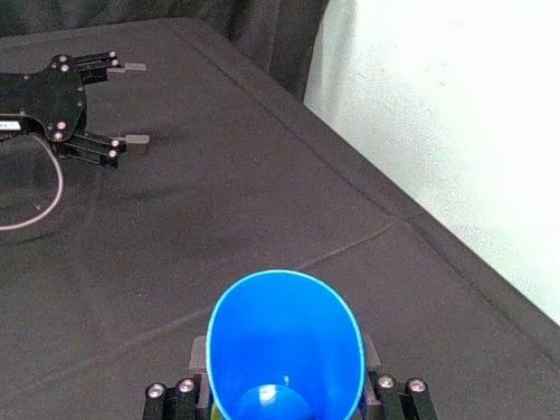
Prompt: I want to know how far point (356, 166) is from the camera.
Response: 52.2 cm

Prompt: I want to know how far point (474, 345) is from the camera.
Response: 36.4 cm

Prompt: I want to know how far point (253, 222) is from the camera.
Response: 43.8 cm

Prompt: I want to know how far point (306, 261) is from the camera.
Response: 40.9 cm

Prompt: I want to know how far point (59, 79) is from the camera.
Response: 34.5 cm

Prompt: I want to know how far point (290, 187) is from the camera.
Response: 48.3 cm

